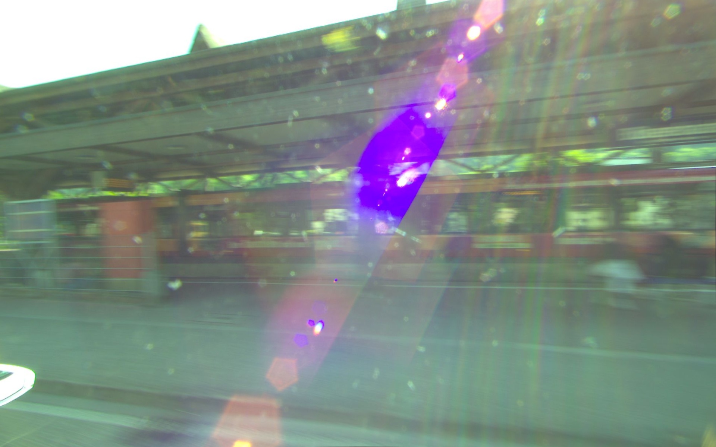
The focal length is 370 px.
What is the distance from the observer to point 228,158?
30.4 feet

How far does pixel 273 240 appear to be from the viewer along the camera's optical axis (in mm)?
16583

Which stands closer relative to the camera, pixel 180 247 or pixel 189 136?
pixel 189 136

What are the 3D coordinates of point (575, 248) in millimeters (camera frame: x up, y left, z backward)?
(-641, -7831, -13205)

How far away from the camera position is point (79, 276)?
785 cm

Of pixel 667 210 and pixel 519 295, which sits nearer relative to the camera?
pixel 519 295

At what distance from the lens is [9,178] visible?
1045cm

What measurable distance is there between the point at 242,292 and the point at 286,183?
9414mm

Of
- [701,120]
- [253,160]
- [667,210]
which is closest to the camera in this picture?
[701,120]

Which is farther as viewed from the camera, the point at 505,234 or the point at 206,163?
the point at 505,234

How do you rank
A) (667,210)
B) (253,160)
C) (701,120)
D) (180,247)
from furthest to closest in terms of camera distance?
(180,247) > (667,210) > (253,160) > (701,120)

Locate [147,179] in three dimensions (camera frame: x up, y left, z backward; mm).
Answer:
(3471, 14944, -25950)

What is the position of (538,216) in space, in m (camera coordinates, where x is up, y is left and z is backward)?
(0.58, -7.66, -15.60)

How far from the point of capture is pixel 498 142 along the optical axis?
303 inches

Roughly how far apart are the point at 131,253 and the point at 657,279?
9.70 m

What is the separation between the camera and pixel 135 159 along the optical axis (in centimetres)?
932

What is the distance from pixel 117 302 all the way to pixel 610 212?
14788mm

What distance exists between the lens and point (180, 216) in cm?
1800

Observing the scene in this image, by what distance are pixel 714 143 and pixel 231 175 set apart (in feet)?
77.0

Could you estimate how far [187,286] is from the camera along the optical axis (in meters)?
9.13

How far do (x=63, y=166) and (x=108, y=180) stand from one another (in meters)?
1.26

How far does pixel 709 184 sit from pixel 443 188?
8547 millimetres

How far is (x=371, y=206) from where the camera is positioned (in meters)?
7.17
